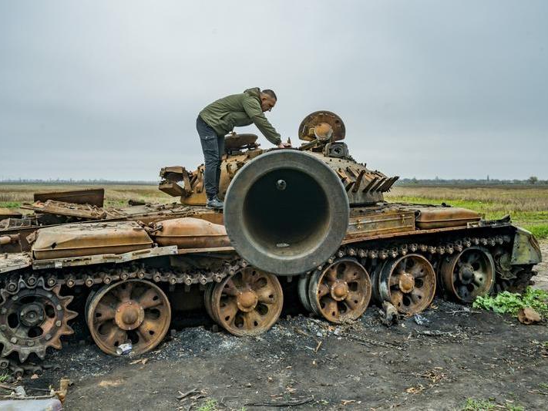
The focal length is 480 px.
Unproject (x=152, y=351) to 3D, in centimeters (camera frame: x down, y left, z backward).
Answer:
(194, 161, -632)

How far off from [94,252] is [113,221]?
1023 millimetres

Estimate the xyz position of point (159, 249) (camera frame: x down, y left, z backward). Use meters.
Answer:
(0.56, 1.46, -6.04)

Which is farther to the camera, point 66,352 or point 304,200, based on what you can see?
point 66,352

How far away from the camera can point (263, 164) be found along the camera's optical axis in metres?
3.73

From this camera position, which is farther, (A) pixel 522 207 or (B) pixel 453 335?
(A) pixel 522 207

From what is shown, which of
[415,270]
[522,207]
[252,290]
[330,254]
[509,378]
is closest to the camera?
[330,254]

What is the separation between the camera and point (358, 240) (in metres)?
7.15

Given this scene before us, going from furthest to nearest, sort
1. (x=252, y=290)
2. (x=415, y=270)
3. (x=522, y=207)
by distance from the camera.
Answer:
1. (x=522, y=207)
2. (x=415, y=270)
3. (x=252, y=290)

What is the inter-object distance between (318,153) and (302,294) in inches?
98.8

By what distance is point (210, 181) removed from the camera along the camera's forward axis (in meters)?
6.90

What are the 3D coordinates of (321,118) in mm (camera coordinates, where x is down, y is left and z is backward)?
(-1641, -900, -9005)

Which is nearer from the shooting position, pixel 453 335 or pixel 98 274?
pixel 98 274

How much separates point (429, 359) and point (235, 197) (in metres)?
3.96

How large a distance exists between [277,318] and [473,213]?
3.97m

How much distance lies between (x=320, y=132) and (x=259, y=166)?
17.0 ft

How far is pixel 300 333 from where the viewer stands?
7.04 m

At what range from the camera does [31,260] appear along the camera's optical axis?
5.50m

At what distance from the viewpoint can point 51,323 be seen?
5733 mm

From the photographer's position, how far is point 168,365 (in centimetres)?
594

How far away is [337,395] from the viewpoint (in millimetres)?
5186

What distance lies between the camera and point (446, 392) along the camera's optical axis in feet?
17.0

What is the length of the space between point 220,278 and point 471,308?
4.60m
